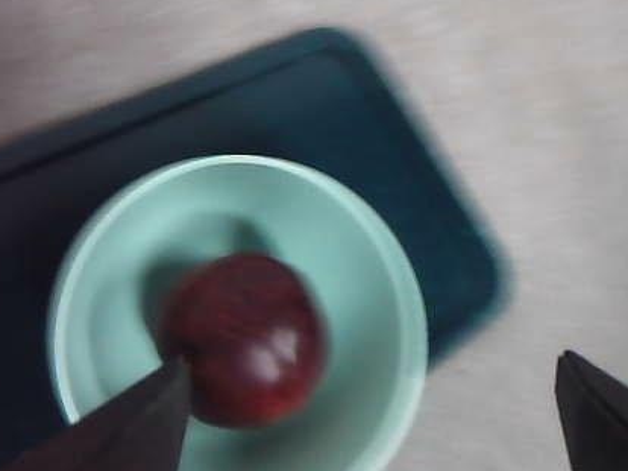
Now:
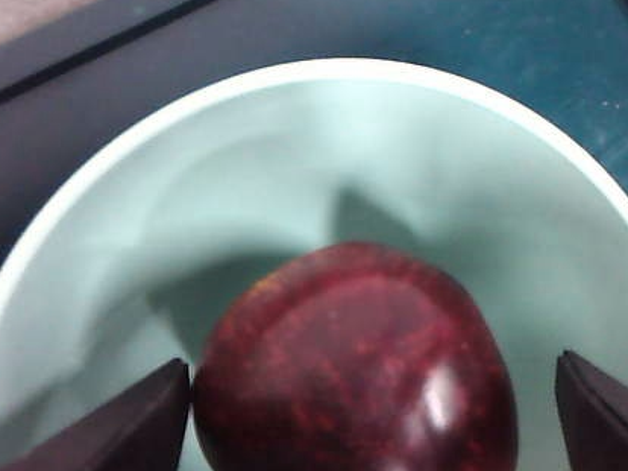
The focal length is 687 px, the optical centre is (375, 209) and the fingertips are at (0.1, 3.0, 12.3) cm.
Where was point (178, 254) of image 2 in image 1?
[144, 260]
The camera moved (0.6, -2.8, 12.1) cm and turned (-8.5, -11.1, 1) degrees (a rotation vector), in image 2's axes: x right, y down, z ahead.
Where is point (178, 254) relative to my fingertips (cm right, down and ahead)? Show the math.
Same point in image 1: (144, 260)
Lens distortion: small
Corrected for the turn = (144, 260) rotated by (8.5, 11.1, -1) degrees = (285, 160)
Parallax in x = 285 − 178 = 107 px
Pixels from centre = 285 − 375 = -90 px
Depth = (focal length × move right − pixels from centre × move ahead) / parallax = (687 × 0.6 − (-90) × 12.1) / 107 = (412.2 − (-1089)) / 107 = 1501.2 / 107 = 14.0 cm
Right of the camera = (x − centre x) × depth / focal length = (178 − 375) × 14.0 / 687 = -4.0 cm
Down from the camera = (y − centre y) × depth / focal length = (254 − 209) × 14.0 / 687 = 0.9 cm
Offset = (right, down, depth) − fingertips = (-4.0, 0.9, 14.0) − (0.1, 3.0, 12.3) = (-4.1, -2.1, 1.7) cm
Would the fingertips close on that exact spot? no
